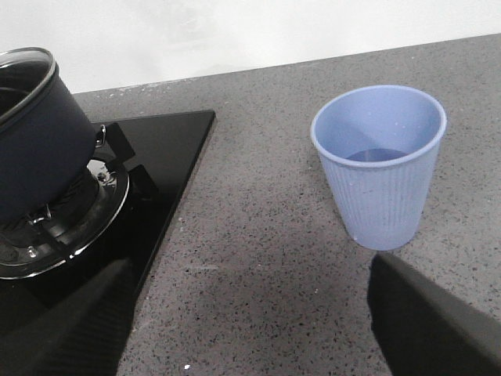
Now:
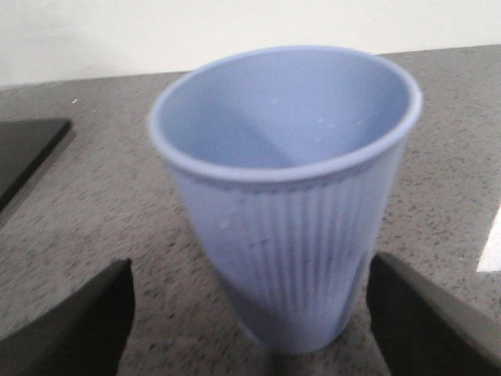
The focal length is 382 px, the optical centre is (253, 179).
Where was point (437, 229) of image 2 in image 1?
[475, 181]
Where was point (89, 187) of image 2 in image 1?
[240, 159]
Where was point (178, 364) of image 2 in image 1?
[318, 254]
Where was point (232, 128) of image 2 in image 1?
[346, 130]
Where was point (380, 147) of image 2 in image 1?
[423, 151]
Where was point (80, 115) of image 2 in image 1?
[217, 106]
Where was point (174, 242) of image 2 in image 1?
[302, 192]
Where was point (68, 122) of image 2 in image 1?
[213, 112]
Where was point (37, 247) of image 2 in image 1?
[221, 196]
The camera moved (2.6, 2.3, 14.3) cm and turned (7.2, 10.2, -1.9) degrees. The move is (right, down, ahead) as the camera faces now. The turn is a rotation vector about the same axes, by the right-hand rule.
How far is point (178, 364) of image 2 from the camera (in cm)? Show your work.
Match in image 1: (318, 254)
Lens distortion: small
With the camera's turn undone = (318, 254) rotated by (-7.2, -10.2, 1.9) degrees = (247, 305)
Disparity in x = 247 - 178 = 69 px
Pixels from centre = 247 - 253 = -6 px
Depth = (focal length * move right - pixels from centre * move ahead) / disparity = (382 * 2.6 - (-6) * 14.3) / 69 = (993.2 - (-85.8)) / 69 = 1079 / 69 = 15.6 cm
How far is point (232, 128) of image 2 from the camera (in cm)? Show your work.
Match in image 1: (346, 130)
Lens distortion: small
With the camera's turn undone = (346, 130) rotated by (-7.2, -10.2, 1.9) degrees = (276, 181)
Disparity in y = 181 - 128 = 53 px
Pixels from centre = 181 - 179 = 2 px
Depth = (focal length * move down - pixels from centre * move ahead) / disparity = (382 * 2.3 - 2 * 14.3) / 53 = (878.6 - 28.6) / 53 = 850 / 53 = 16.0 cm
